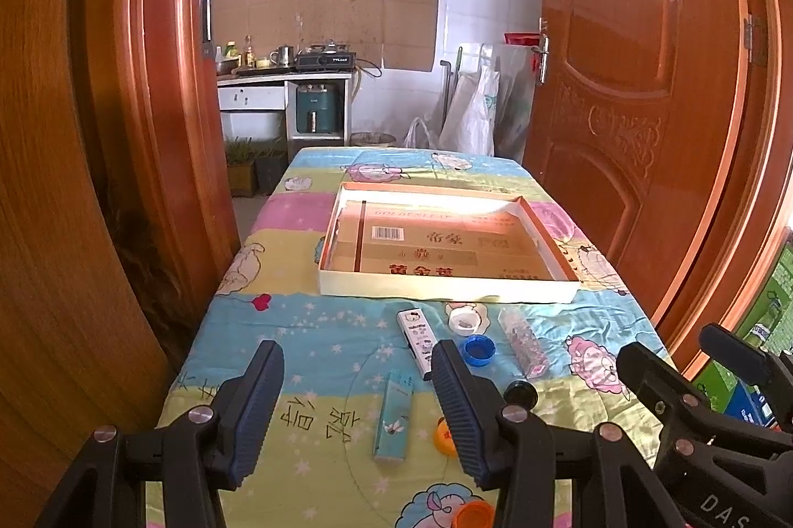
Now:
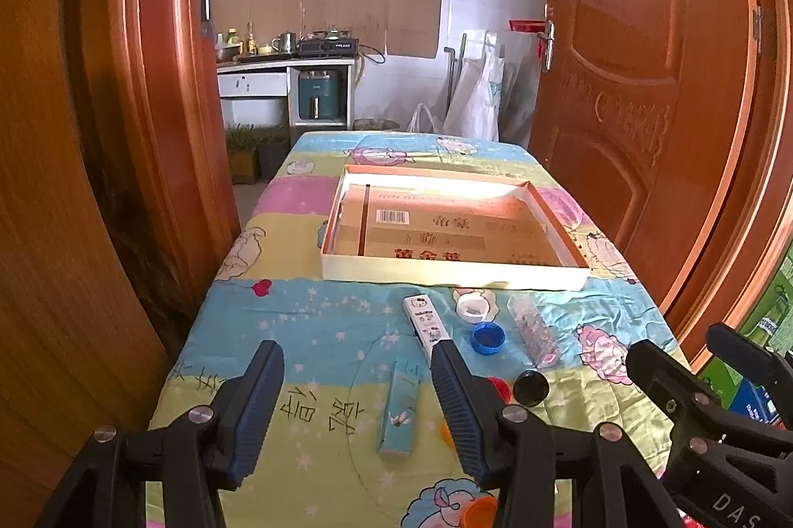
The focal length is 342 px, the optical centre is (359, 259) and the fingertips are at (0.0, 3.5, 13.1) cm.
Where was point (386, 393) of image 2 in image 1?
[381, 403]
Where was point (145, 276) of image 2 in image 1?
[149, 290]
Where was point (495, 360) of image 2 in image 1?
[485, 372]
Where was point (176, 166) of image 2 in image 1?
[179, 184]
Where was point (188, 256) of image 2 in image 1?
[190, 271]
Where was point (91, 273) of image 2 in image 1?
[95, 286]
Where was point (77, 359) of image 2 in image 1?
[84, 369]
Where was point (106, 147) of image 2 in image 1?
[111, 168]
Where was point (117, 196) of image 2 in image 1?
[121, 215]
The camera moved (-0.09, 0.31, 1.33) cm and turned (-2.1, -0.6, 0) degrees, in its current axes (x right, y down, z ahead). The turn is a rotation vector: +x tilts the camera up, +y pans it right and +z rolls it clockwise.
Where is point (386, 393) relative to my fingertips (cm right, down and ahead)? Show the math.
Same point in image 1: (381, 403)
Lens distortion: small
With the camera's turn undone = (381, 403) rotated by (2.1, 0.6, 0) degrees = (384, 389)
Parallax in y = 389 − 393 = -4 px, too small to triangulate
Estimated depth ≈ 24.9 cm
Right of the camera ≈ 2.1 cm
Down from the camera ≈ 10.3 cm
From the fingertips = (right, down, depth) − fingertips = (2.1, 10.3, 24.9) − (0.0, 3.5, 13.1) = (2.1, 6.8, 11.8) cm
If I closed now, would that point be between the fingertips? no
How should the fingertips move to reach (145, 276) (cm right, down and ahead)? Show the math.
Same point in image 1: (149, 290)
Lens distortion: too large to triangulate
Estimated depth ≈ 25.2 cm
Right of the camera ≈ -18.3 cm
Down from the camera ≈ 1.5 cm
From the fingertips = (right, down, depth) − fingertips = (-18.3, 1.5, 25.2) − (0.0, 3.5, 13.1) = (-18.3, -2.0, 12.1) cm
If I closed now, would that point be between the fingertips? no
